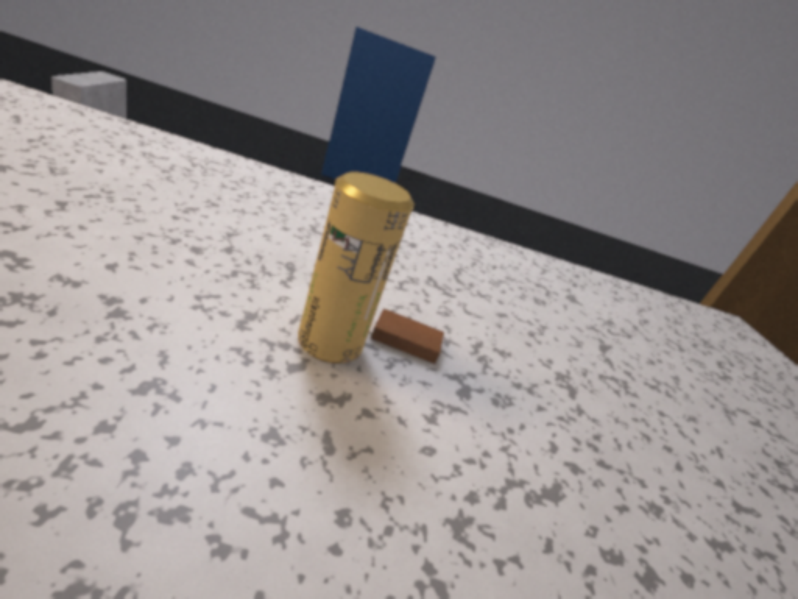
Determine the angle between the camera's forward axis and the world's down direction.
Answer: 61°
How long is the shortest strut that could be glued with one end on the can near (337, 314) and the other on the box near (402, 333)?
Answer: 0.5 inches
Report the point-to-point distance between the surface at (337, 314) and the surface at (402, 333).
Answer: 3.3 inches
